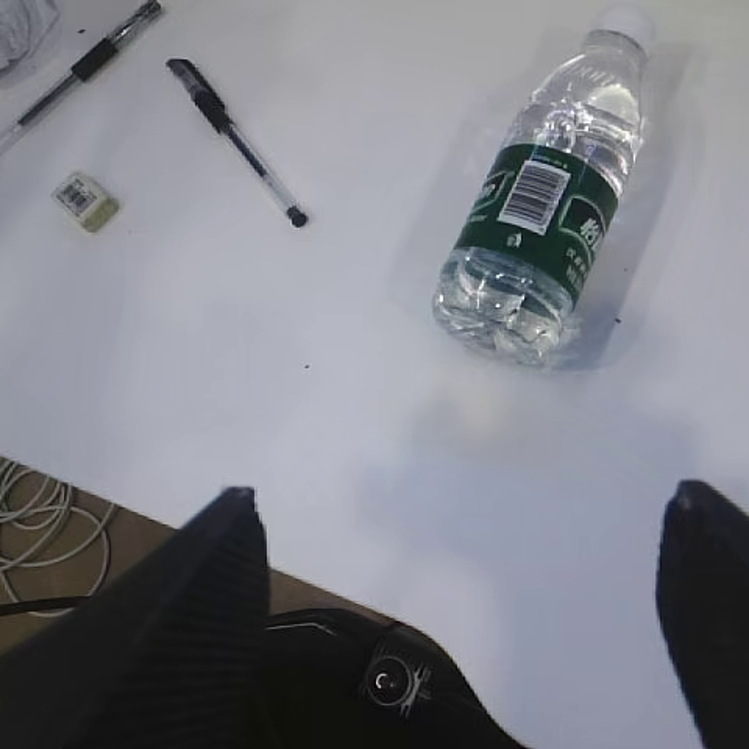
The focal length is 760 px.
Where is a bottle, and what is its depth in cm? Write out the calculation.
Position in the image: (548, 205)
Edges: (499, 157), (617, 201)
Size in the image = sqrt((617 - 499)^2 + (201 - 157)^2) = 126 px
Physical size ≈ 5.6 cm
Depth = focal length * physical size / size in the image = 760 * 5.6 / 126 = 33.8 cm
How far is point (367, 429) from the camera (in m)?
0.364
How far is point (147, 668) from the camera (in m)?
0.078
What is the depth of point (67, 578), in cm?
118.6
